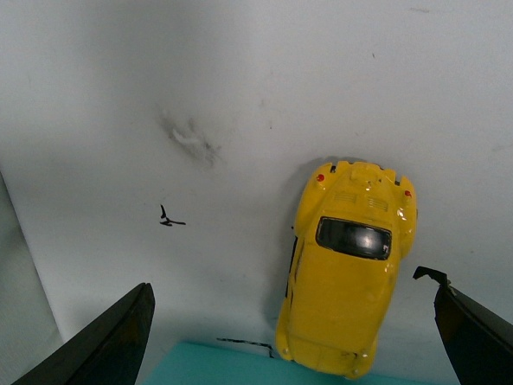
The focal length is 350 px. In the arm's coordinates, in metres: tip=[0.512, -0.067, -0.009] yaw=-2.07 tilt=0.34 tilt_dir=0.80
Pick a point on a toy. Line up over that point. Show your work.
Toy: at (356, 215)
Where the gripper would land: (306, 236)
Error right in the image: about 0.016 m
Error up in the image: about 0.010 m
Image right, in the arm's axes = (cos(yaw), sin(yaw)) = (cos(-2.07), sin(-2.07)) = (-0.479, -0.878)
Image up, in the arm's axes = (-sin(yaw), cos(yaw)) = (0.878, -0.479)
Move = error right * image right + error up * image up = 0.016 * (-0.479, -0.878) + 0.010 * (0.878, -0.479) = (0.001, -0.019) m
New position = tip + move = (0.512, -0.067) + (0.001, -0.019) = (0.513, -0.086) m
Distance to move = sqrt(0.001^2 + (-0.019)^2) = 0.019 m
Lined up to begin with (within 0.02 m)? 0.019 < 0.02, so yes
